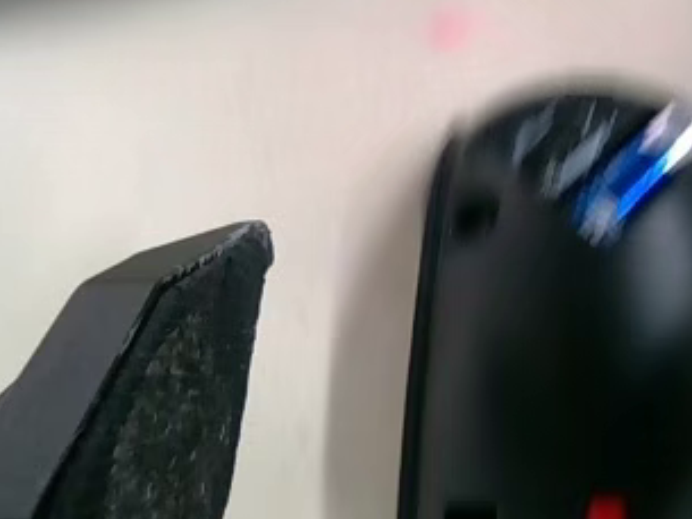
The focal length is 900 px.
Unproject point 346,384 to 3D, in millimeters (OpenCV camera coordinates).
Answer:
(1, 22, 162)

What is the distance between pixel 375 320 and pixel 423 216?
0.073 feet

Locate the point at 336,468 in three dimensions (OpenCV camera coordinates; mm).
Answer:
(-1, 35, 157)

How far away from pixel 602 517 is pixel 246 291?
0.059 meters

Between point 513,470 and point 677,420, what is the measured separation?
0.079 ft

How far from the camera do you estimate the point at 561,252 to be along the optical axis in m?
0.133

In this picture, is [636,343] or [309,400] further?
[309,400]

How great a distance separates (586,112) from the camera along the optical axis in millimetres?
145

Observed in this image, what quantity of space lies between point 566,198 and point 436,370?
0.033 metres

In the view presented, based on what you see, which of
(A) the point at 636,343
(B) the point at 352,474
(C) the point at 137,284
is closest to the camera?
(C) the point at 137,284

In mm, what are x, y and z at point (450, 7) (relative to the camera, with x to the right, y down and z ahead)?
(23, -55, 191)

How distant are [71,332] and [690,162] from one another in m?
0.103

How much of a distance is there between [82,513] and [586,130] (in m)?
0.103

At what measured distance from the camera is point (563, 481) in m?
0.124

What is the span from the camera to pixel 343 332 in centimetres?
16.6

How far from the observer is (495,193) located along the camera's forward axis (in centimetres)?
13.9

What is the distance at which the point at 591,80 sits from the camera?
0.178m

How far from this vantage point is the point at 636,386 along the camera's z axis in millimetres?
125

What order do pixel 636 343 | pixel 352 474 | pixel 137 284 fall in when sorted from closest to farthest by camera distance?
pixel 137 284
pixel 636 343
pixel 352 474

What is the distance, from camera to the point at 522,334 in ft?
0.429

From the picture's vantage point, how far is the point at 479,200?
0.140 m
